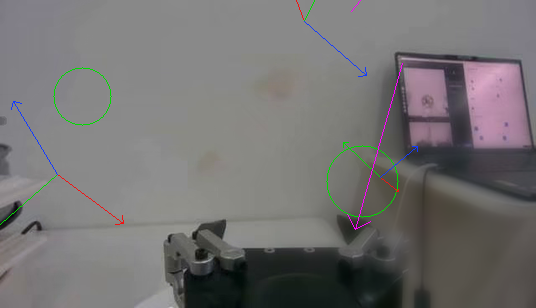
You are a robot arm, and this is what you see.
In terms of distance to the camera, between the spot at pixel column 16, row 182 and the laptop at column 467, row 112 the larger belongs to the laptop at column 467, row 112.
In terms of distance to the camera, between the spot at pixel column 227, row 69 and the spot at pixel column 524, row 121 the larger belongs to the spot at pixel column 524, row 121.
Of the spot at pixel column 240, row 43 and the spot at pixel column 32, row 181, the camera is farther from the spot at pixel column 240, row 43.
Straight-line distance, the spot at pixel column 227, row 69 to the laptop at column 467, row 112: 59.3 cm.
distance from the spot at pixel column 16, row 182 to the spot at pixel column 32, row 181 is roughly 1.4 cm
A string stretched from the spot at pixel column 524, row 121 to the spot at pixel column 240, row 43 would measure 75.1 cm.
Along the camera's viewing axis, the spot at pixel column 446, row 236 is 78.5 cm out.
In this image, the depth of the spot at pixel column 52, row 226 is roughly 59.2 cm.
